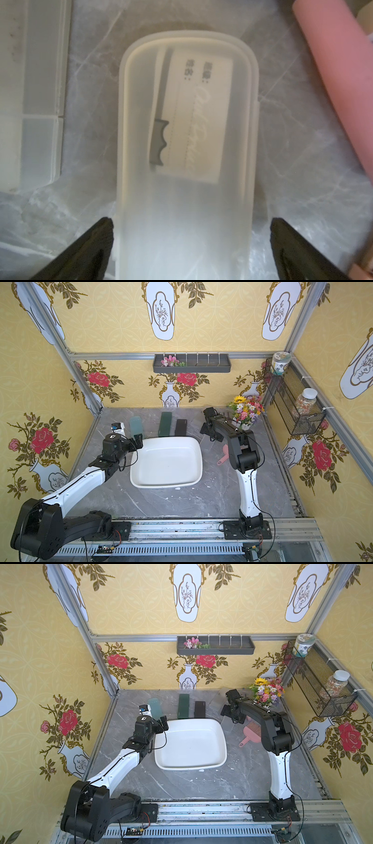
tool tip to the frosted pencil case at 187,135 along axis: 1.2 inches
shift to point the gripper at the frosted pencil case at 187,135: Right: 0.0 inches / up: 1.5 inches
